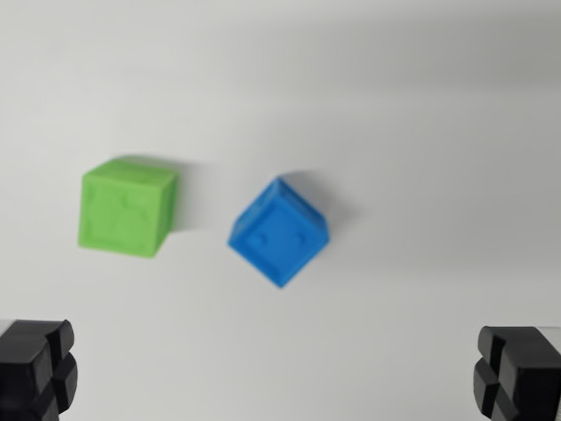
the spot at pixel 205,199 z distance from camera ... 41cm.
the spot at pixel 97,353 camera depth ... 45cm.
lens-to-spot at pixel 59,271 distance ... 43cm.
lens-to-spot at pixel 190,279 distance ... 43cm.
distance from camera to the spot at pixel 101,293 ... 44cm.
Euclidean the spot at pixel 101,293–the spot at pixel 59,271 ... 4cm.
